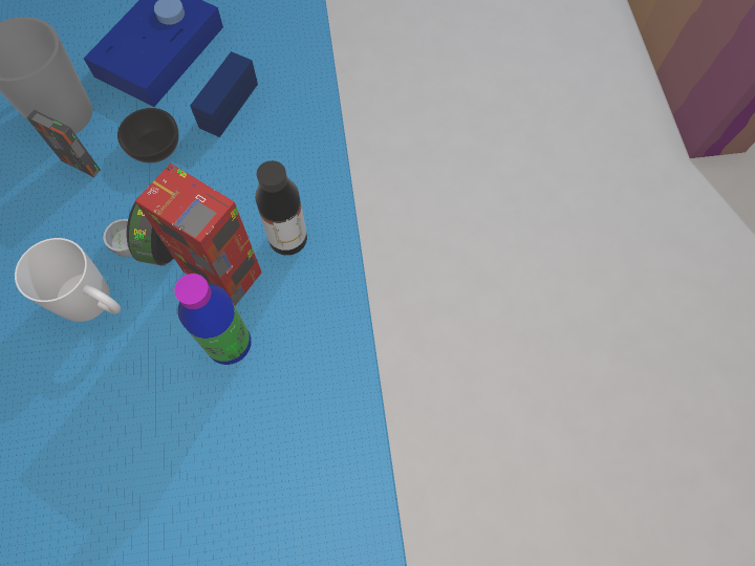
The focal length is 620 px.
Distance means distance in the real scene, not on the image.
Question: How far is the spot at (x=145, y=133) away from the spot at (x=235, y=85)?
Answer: 14 cm

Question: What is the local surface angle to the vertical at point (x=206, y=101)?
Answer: 90°

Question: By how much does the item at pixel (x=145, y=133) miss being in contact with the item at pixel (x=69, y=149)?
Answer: 4 cm

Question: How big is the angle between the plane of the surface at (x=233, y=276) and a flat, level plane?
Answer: 90°

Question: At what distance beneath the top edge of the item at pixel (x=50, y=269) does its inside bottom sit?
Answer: 8 cm

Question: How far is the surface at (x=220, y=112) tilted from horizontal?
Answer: 89°

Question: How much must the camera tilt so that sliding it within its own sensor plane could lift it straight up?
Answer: 67°

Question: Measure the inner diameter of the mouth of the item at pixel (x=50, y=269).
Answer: 7 cm

